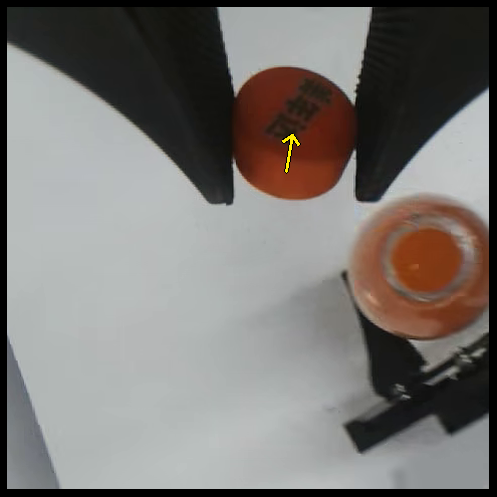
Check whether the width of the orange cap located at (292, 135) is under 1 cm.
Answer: no
